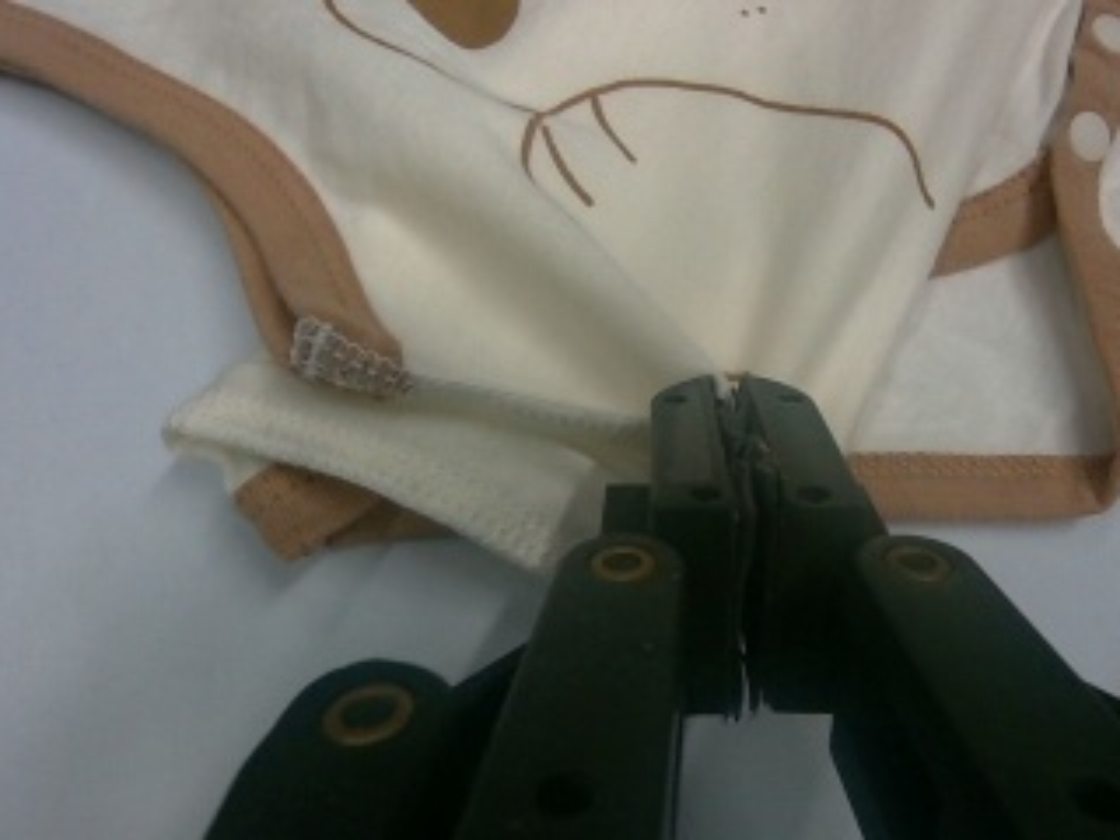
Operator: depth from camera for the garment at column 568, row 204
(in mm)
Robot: Its depth is about 122 mm.
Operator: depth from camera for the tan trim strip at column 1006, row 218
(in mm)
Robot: Its depth is about 132 mm.
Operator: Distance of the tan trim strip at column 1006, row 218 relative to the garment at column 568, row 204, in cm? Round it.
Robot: Close to 8 cm.
